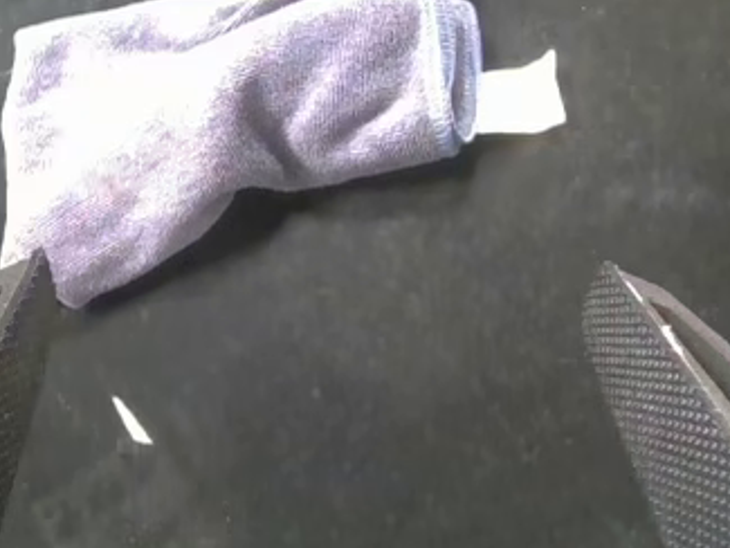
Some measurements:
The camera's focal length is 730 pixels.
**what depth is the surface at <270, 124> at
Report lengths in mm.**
About 236 mm from the camera.

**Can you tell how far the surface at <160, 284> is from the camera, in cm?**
I'd estimate 25 cm.

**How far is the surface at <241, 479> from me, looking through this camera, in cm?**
That's 22 cm.

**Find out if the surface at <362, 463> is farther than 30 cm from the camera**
Nope

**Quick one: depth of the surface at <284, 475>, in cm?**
Roughly 22 cm.

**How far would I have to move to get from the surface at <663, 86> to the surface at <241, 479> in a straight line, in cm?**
18 cm or so.

